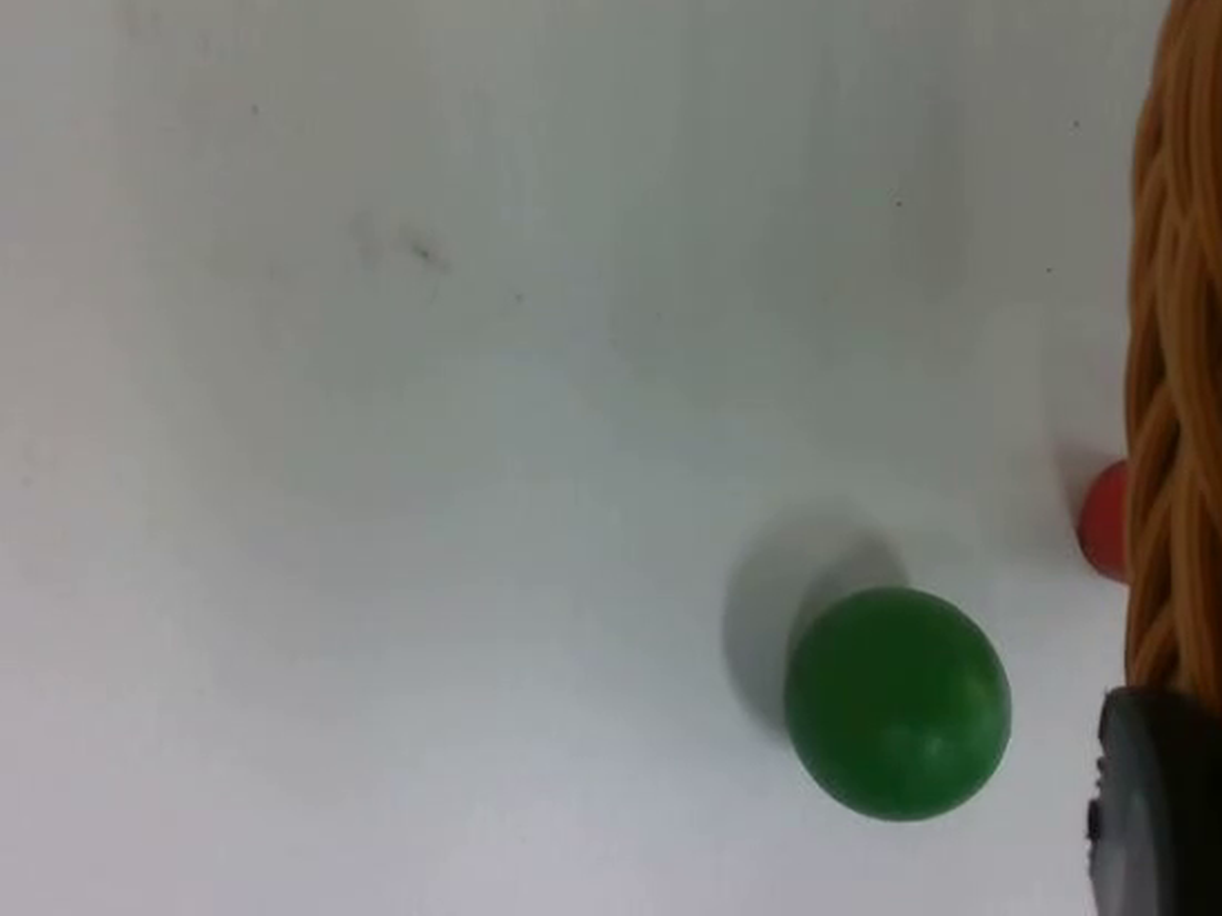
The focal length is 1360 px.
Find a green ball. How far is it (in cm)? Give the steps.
Position in the image: (894, 688)
Endpoints: (898, 588), (898, 819)
Apparent size = 819 − 588 = 231 px
Actual size ≈ 4.2 cm
Distance from the camera = focal length × actual size ÷ apparent size = 1360 × 4.2 ÷ 231 = 24.7 cm
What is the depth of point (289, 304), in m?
0.23
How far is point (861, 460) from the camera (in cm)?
27.7
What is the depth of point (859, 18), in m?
0.27
